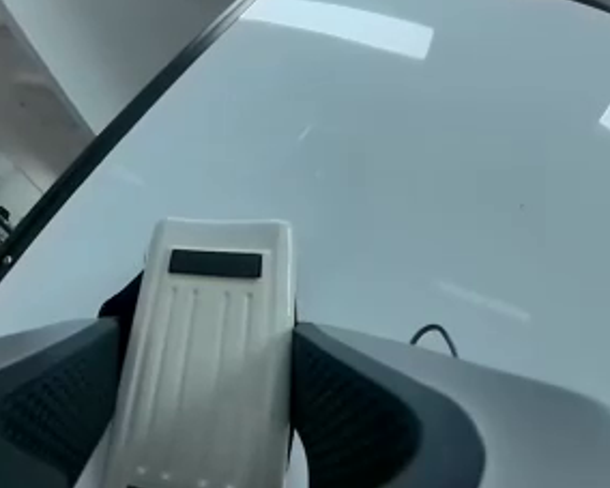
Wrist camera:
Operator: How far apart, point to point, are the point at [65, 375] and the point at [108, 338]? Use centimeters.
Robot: about 2.2 centimetres
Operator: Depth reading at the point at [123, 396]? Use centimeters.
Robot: about 8.6 centimetres
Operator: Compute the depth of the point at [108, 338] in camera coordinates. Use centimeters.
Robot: about 8.3 centimetres
